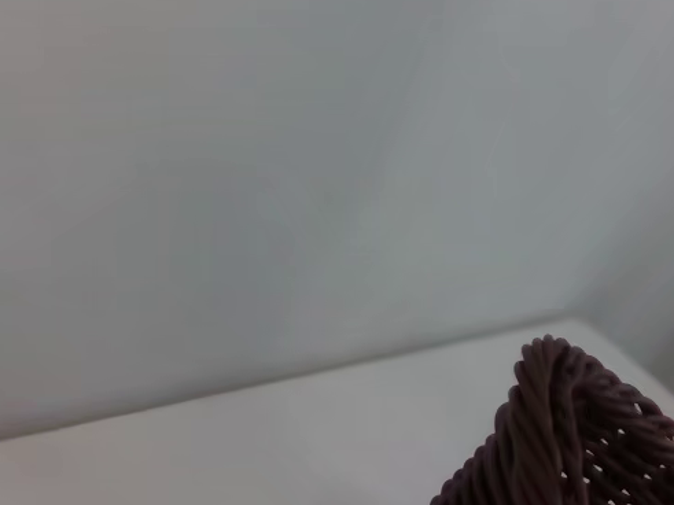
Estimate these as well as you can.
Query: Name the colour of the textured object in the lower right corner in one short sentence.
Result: It is dark brown.
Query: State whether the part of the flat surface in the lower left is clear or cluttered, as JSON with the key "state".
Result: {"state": "clear"}
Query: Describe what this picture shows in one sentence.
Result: A dark brown object with a ribbed, woven-looking texture and small holes pokes into the lower right corner, in front of a plain white surface and a pale grey wall.
Query: What distance separates the table at column 181, row 464 from the camera? Report lengths in inches.
Result: 18.1 in.
